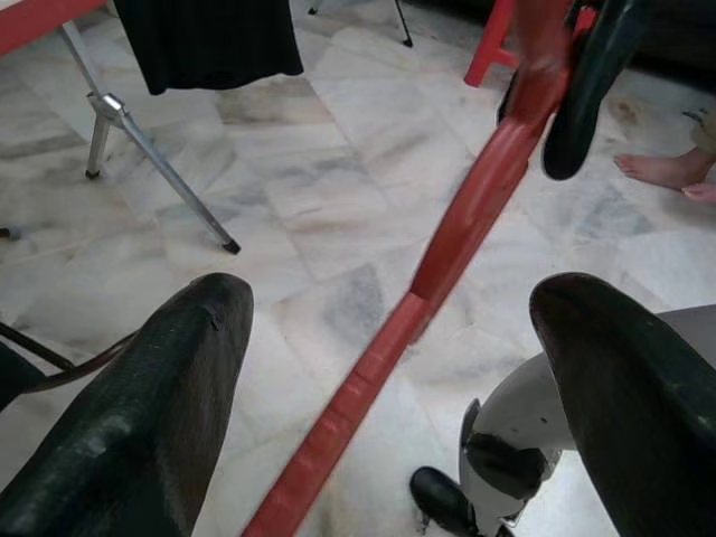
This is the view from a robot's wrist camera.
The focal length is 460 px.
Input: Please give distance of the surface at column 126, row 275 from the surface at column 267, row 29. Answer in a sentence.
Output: Measured point to point, the surface at column 126, row 275 and the surface at column 267, row 29 are 61.6 cm apart.
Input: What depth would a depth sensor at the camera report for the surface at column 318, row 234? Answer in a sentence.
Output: The surface at column 318, row 234 appears at a camera distance of 107.1 cm.
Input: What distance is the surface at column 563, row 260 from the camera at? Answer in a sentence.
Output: In camera coordinates, the surface at column 563, row 260 has a depth of 108.2 cm.
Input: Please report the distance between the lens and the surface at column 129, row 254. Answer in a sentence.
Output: From the lens, the surface at column 129, row 254 is about 100.4 cm away.
